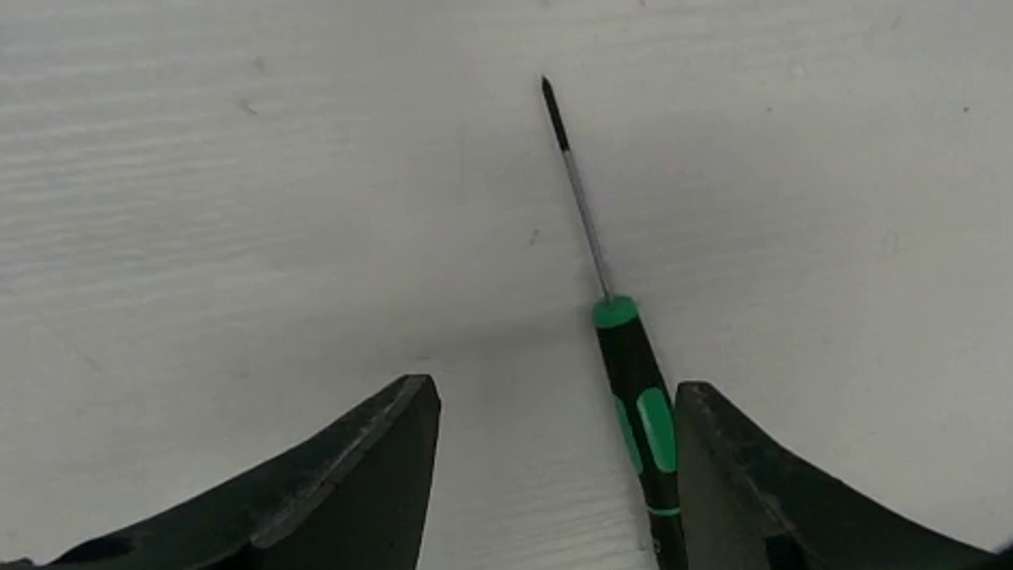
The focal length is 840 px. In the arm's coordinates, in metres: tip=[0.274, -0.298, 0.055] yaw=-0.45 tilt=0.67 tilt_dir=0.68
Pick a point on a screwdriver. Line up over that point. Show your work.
Screwdriver: at (629, 358)
Where the gripper would land: (510, 340)
Gap right in the image ≈ 0.024 m
Gap up in the image ≈ -0.004 m
Image right, in the arm's axes = (cos(yaw), sin(yaw)) = (cos(-0.45), sin(-0.45)) = (0.900, -0.435)
Image up, in the arm's axes = (-sin(yaw), cos(yaw)) = (0.435, 0.900)
Move = gap right · image right + gap up · image up = 0.024 · (0.900, -0.435) + (-0.004) · (0.435, 0.900) = (0.020, -0.014) m
Goal = tip + move = (0.274, -0.298) + (0.020, -0.014) = (0.294, -0.312) m
Length of the move = √(0.020² + (-0.014)²) = 0.024 m
Already lined up (within 0.02 m)? 0.024 ≥ 0.02, so no
